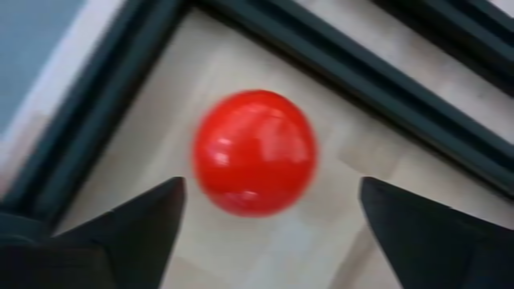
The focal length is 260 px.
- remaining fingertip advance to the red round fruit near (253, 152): 1.0 centimeters
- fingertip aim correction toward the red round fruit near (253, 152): Left 1.2 centimeters / up 1.1 centimeters
